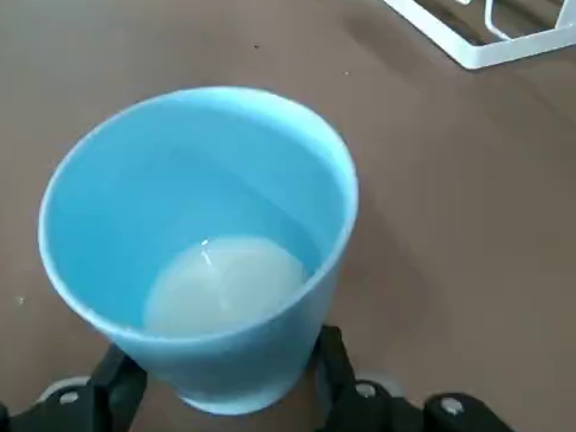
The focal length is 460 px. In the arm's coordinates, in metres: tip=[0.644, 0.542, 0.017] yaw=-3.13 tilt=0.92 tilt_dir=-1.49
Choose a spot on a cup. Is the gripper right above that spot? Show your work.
Cup: at (204, 239)
Going straight down, the gripper lands at: (233, 342)
Error right in the image ~ -0.010 m
Error up in the image ~ 0.031 m
Image right, in the arm's axes = (cos(yaw), sin(yaw)) = (cos(-3.13), sin(-3.13)) = (-1.000, -0.012)
Image up, in the arm's axes = (-sin(yaw), cos(yaw)) = (0.012, -1.000)
Move = error right * image right + error up * image up = -0.010 * (-1.000, -0.012) + 0.031 * (0.012, -1.000) = (0.010, -0.031) m
Target = tip + move = (0.644, 0.542) + (0.010, -0.031) = (0.654, 0.511) m
Length of the move = sqrt(0.010**2 + (-0.031)**2) = 0.033 m
Lined up (within 0.02 m)? 0.033 >= 0.02, so no
